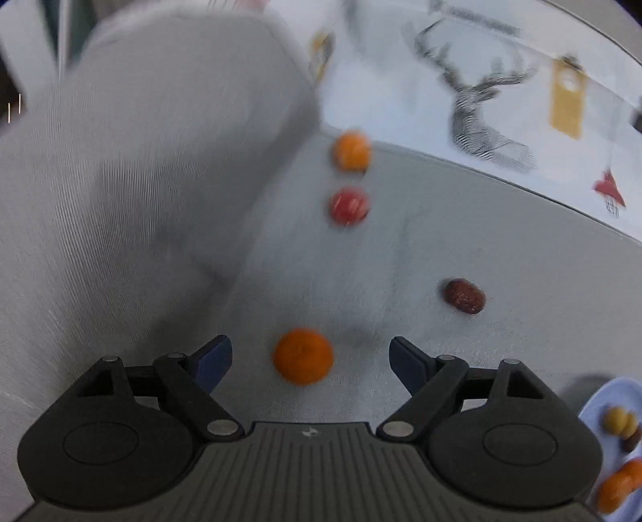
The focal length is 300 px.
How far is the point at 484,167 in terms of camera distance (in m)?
0.294

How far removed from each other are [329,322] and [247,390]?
7.8 centimetres

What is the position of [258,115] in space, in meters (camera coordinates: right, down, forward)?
(-0.038, -0.106, 0.186)

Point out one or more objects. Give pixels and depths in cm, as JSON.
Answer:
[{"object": "orange tangerine", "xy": [303, 355], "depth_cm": 18.3}, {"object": "grey bed", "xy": [502, 257], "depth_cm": 24.2}]

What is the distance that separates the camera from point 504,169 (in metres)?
0.293

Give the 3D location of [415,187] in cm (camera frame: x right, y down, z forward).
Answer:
(10.3, -8.0, 28.1)

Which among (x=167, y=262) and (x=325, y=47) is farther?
(x=325, y=47)

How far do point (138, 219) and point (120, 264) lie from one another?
2.3cm

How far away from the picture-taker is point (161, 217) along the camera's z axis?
0.137 m

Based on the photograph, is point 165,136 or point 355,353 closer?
point 165,136

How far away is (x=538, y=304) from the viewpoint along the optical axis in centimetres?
21.8

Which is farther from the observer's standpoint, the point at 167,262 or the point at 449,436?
the point at 167,262

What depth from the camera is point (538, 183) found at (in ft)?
0.931

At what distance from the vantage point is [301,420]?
7.33 inches

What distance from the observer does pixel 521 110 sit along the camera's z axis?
284 millimetres

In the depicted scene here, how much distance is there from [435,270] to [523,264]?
0.326ft

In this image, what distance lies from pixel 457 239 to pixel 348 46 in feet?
0.942

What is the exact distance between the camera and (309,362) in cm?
18.1
